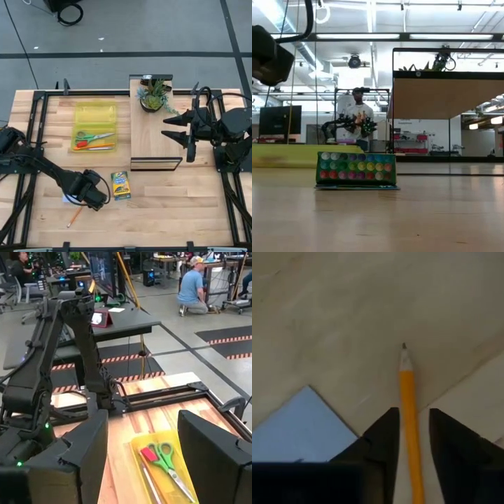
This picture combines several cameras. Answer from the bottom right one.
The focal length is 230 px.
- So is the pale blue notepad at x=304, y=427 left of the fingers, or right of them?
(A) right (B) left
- B
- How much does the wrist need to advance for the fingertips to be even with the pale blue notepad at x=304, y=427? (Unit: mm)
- 16 millimetres
